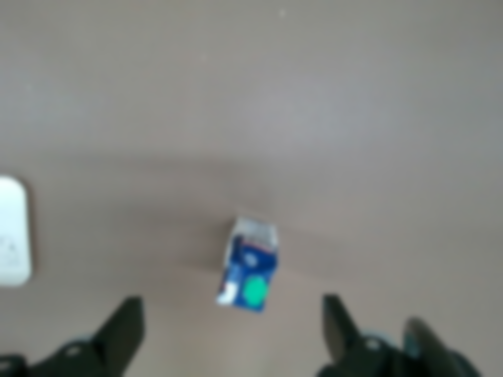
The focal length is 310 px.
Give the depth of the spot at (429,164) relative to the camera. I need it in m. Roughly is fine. 0.57 metres
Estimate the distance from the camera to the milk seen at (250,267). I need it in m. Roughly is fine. 0.41 metres
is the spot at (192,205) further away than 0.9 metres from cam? nope
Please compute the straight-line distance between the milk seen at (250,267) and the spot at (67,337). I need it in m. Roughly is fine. 0.50 metres
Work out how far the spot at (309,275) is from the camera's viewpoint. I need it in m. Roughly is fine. 0.61 metres
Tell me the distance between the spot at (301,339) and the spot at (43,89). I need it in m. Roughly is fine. 0.70 metres
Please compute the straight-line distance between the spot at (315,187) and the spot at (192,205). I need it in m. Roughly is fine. 0.24 metres
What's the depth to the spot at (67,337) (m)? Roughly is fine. 0.64 metres
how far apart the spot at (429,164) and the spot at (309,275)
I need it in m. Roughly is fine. 0.31 metres
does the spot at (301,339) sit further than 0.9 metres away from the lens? nope
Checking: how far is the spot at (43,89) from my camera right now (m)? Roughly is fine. 0.56 metres
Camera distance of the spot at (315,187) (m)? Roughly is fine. 0.58 metres
